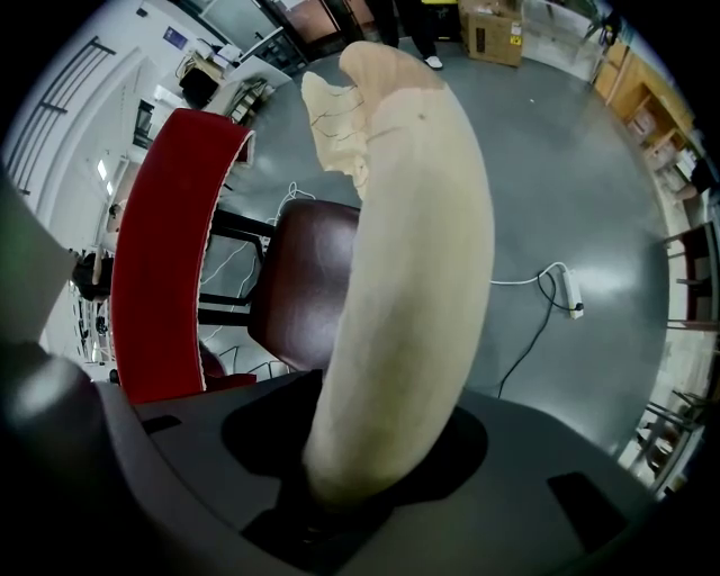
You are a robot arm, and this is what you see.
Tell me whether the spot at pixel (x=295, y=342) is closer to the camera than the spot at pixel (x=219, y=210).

yep

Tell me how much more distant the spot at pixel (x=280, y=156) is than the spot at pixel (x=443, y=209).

103.6 cm

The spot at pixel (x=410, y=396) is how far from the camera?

5.4 cm

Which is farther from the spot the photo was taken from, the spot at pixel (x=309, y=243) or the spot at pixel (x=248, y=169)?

the spot at pixel (x=248, y=169)

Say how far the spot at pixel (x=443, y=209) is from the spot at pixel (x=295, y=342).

38.1 cm

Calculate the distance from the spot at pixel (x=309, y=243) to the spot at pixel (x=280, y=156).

130.7 cm

